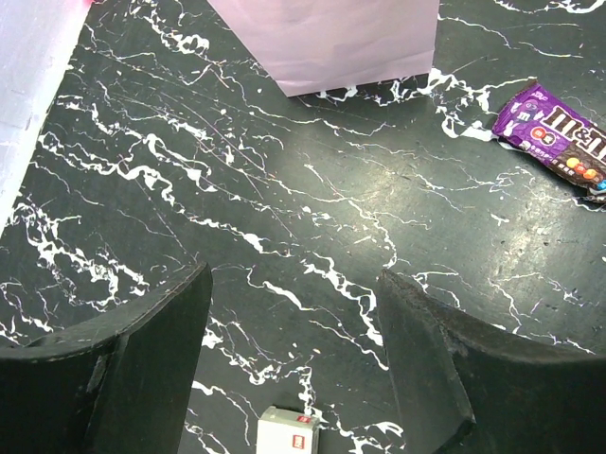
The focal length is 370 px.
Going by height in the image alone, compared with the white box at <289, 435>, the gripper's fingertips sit higher.
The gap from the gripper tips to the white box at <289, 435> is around 27.0 cm.
